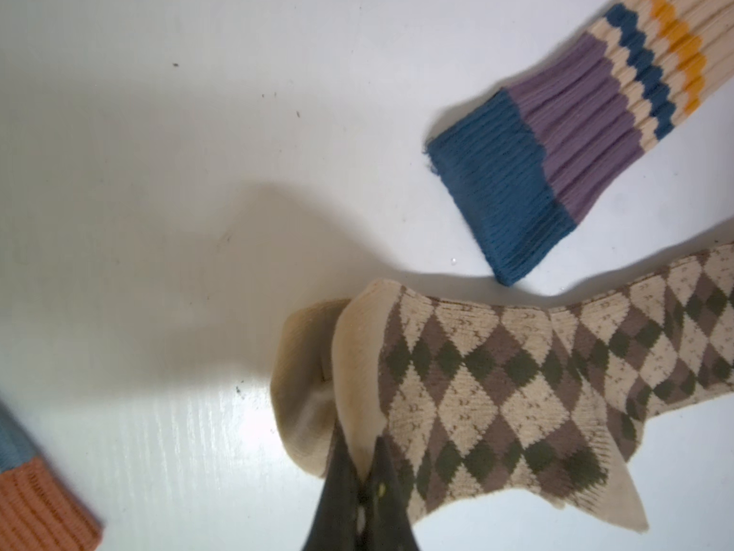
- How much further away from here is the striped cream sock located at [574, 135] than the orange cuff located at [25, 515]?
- 3.9 centimeters
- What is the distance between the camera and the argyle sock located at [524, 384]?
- 15.3 centimeters
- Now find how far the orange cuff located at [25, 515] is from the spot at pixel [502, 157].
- 21.5 centimeters
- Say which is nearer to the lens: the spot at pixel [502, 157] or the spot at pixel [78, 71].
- the spot at pixel [78, 71]
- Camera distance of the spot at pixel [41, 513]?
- 10.9 centimeters
